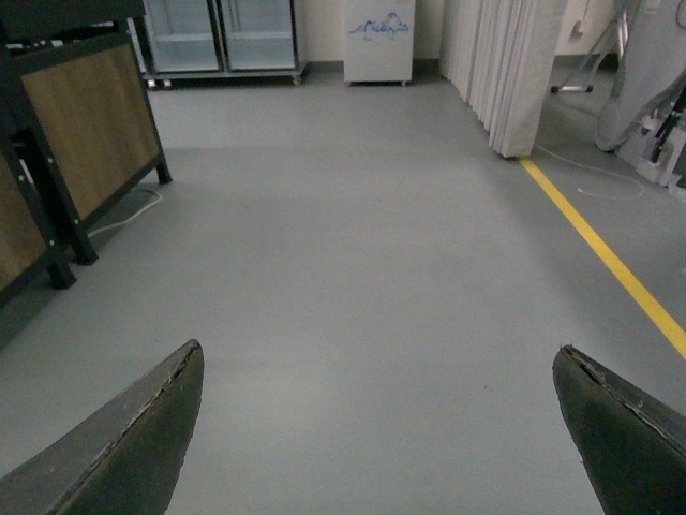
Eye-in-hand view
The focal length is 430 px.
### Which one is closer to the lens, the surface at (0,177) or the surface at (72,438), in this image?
surface at (72,438)

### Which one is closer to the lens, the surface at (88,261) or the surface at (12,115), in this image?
surface at (12,115)

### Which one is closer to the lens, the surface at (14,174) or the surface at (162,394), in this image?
surface at (162,394)

